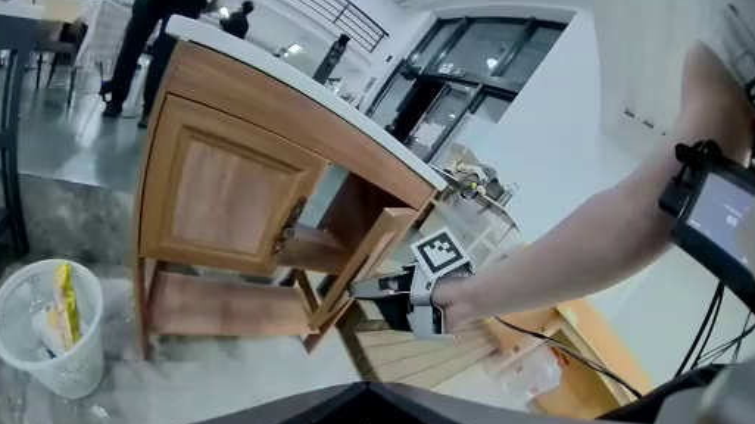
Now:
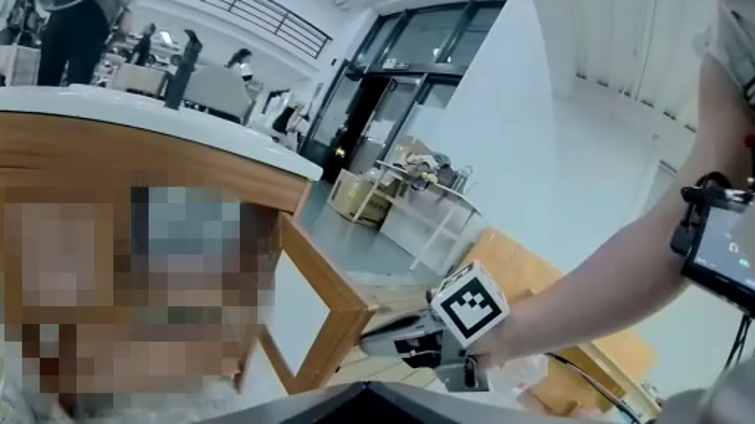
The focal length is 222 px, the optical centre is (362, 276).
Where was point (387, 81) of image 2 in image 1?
[441, 86]
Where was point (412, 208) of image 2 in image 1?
[454, 214]
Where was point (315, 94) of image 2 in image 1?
[367, 88]
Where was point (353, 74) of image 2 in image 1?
[408, 73]
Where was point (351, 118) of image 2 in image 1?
[400, 117]
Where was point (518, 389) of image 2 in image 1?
[531, 394]
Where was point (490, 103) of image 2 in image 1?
[541, 125]
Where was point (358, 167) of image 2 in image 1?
hidden
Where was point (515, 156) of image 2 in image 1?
[557, 180]
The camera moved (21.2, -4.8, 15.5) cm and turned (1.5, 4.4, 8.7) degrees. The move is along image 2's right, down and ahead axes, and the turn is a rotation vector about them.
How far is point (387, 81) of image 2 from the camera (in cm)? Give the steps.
Match in image 1: (441, 86)
Lens distortion: too large to triangulate
Depth ≈ 327.9 cm
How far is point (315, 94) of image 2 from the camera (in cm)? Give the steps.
Match in image 1: (367, 88)
Lens distortion: too large to triangulate
Depth ≈ 383.7 cm
